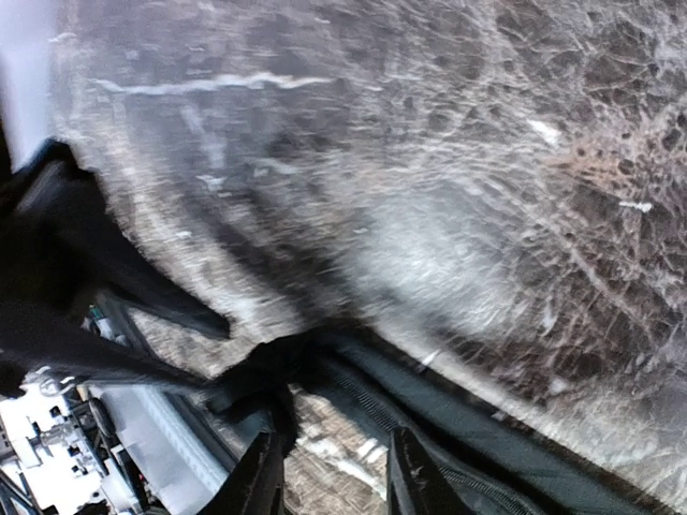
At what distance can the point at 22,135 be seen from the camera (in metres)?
0.44

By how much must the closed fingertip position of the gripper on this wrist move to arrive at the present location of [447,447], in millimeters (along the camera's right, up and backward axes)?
(40, -15, -21)

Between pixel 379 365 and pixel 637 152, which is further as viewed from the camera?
pixel 379 365

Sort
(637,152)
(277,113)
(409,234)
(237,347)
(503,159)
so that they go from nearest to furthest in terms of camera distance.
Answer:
1. (637,152)
2. (503,159)
3. (409,234)
4. (277,113)
5. (237,347)

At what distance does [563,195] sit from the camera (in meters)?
0.08

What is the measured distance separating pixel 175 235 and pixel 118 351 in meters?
0.12

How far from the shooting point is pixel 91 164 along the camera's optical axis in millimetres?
291

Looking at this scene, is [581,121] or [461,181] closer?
[581,121]

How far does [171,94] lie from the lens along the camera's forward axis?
175mm

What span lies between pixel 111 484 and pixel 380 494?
0.95 m

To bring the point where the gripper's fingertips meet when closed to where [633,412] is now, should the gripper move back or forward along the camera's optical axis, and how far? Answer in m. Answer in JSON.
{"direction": "back", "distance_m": 0.019}

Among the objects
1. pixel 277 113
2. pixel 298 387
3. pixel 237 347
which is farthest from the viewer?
pixel 237 347

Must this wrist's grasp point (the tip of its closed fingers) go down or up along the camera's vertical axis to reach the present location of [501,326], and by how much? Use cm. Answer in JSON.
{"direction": "up", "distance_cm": 3.2}

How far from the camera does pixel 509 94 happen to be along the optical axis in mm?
80

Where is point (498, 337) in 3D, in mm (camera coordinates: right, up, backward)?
(48, -23, -99)

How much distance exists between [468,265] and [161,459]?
0.49m

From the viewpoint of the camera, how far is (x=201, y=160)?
16.9 cm

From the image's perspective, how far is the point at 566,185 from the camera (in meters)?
0.08

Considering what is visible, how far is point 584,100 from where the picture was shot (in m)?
0.07

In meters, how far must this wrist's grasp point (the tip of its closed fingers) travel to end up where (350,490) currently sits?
0.10

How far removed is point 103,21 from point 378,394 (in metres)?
0.34

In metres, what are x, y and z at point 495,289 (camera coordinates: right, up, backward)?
(0.046, -0.009, -0.096)

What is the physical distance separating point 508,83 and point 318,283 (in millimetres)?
95

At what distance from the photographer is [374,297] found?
0.12 meters

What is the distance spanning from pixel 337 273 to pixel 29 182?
0.12 meters

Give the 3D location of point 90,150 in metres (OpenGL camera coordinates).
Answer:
(-0.231, 0.102, -0.288)

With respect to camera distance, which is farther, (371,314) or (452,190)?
(371,314)
